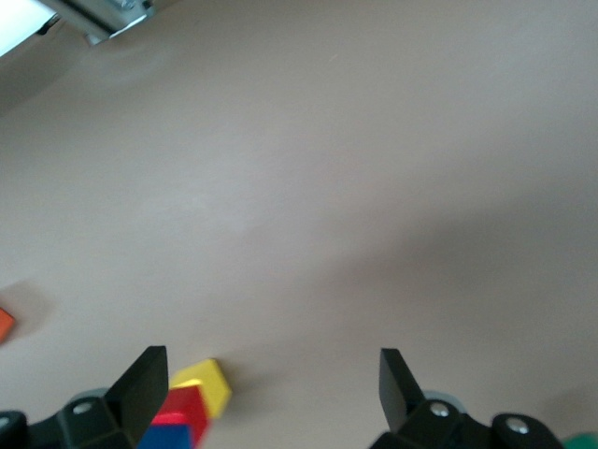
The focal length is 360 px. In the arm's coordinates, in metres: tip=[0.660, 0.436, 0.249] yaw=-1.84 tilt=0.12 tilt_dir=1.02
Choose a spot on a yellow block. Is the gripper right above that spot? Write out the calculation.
Yellow block: at (204, 374)
Spot straight below the gripper: (315, 260)
Error right in the image ≈ -0.126 m
Error up in the image ≈ -0.128 m
Image right, in the arm's axes = (cos(yaw), sin(yaw)) = (cos(-1.84), sin(-1.84)) = (-0.266, -0.964)
Image up, in the arm's axes = (-sin(yaw), cos(yaw)) = (0.964, -0.266)
Move = error right × image right + error up × image up = -0.126 × (-0.266, -0.964) + (-0.128) × (0.964, -0.266) = (-0.090, 0.156) m
Target = tip + move = (0.660, 0.436) + (-0.090, 0.156) = (0.570, 0.592) m
Length of the move = √((-0.090)² + 0.156²) = 0.180 m
Lined up (within 0.02 m)? 0.180 ≥ 0.02, so no
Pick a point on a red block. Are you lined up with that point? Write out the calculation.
Red block: at (183, 407)
Spot straight below the gripper: (315, 260)
Error right in the image ≈ -0.124 m
Error up in the image ≈ -0.131 m
Image right, in the arm's axes = (cos(yaw), sin(yaw)) = (cos(-1.84), sin(-1.84)) = (-0.266, -0.964)
Image up, in the arm's axes = (-sin(yaw), cos(yaw)) = (0.964, -0.266)
Move = error right × image right + error up × image up = -0.124 × (-0.266, -0.964) + (-0.131) × (0.964, -0.266) = (-0.093, 0.154) m
Target = tip + move = (0.660, 0.436) + (-0.093, 0.154) = (0.567, 0.590) m
Length of the move = √((-0.093)² + 0.154²) = 0.180 m
Lined up (within 0.02 m)? 0.180 ≥ 0.02, so no
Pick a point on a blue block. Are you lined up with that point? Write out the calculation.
Blue block: at (164, 434)
Spot straight below the gripper: (315, 260)
Error right in the image ≈ -0.135 m
Error up in the image ≈ -0.146 m
Image right, in the arm's axes = (cos(yaw), sin(yaw)) = (cos(-1.84), sin(-1.84)) = (-0.266, -0.964)
Image up, in the arm's axes = (-sin(yaw), cos(yaw)) = (0.964, -0.266)
Move = error right × image right + error up × image up = -0.135 × (-0.266, -0.964) + (-0.146) × (0.964, -0.266) = (-0.105, 0.169) m
Target = tip + move = (0.660, 0.436) + (-0.105, 0.169) = (0.555, 0.605) m
Length of the move = √((-0.105)² + 0.169²) = 0.199 m
Lined up (within 0.02 m)? 0.199 ≥ 0.02, so no
